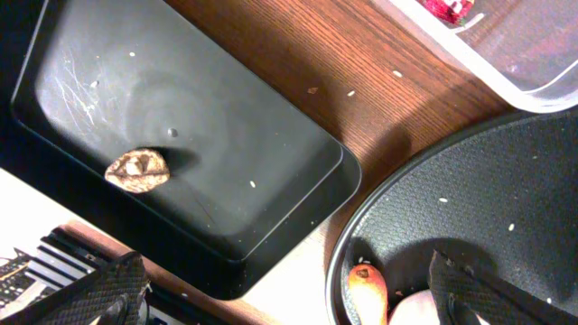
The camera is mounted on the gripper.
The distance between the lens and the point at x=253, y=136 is 24.0 centimetres.
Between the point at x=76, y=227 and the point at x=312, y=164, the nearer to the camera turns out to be the point at x=312, y=164.
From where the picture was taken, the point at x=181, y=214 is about 27.8 centimetres away.
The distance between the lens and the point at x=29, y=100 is 24.4 centimetres.
